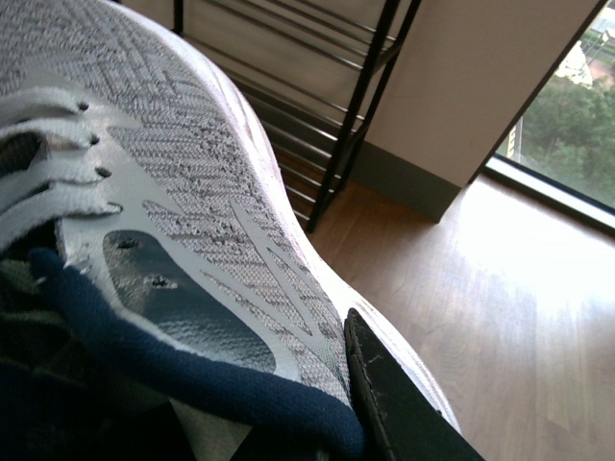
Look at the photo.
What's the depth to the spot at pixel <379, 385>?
The distance from the camera to the spot at pixel <379, 385> is 7.0 cm.
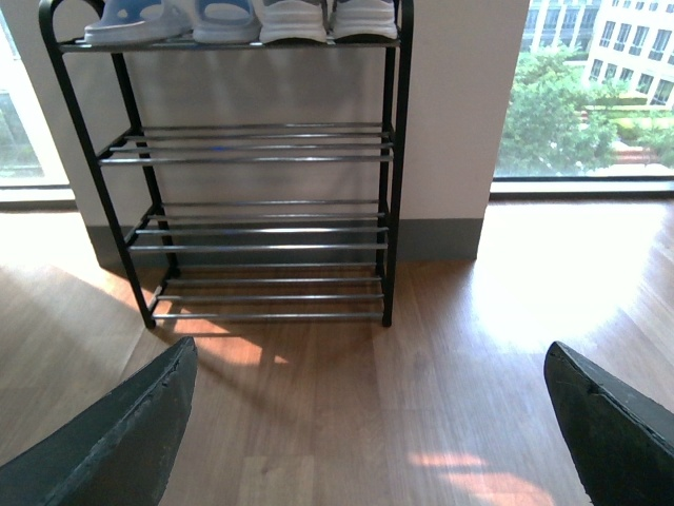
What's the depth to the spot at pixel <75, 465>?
The distance from the camera to the spot at pixel <75, 465> is 6.1 cm.
